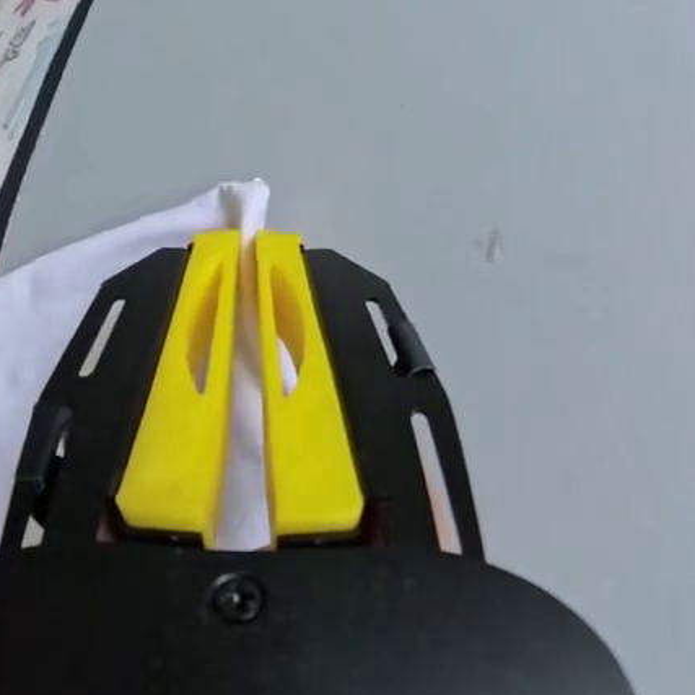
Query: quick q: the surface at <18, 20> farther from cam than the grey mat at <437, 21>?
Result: Yep
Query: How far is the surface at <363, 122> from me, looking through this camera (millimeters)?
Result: About 256 mm
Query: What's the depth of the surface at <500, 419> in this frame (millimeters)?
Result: About 215 mm
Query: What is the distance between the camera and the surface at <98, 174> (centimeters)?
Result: About 33.3 cm
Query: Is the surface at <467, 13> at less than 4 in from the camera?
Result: Nope
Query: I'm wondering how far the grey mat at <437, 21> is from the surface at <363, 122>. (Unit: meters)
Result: About 0.087 m
